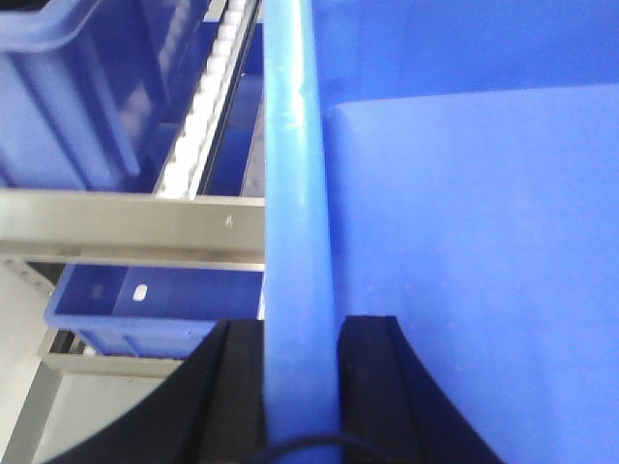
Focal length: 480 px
quick q: the large bright-blue rigid plastic bin near (464, 242) under 40 cm from the cam? Answer yes or no.
Answer:
yes
quick q: the spot at (179, 373) under 20 cm from the cam? Answer yes or no.
Answer:
yes
quick q: the spot at (547, 366) under 20 cm from the cam? Answer yes or no.
Answer:
no
quick q: the spot at (270, 344) under 6.6 cm from the cam? Answer yes or no.
Answer:
no
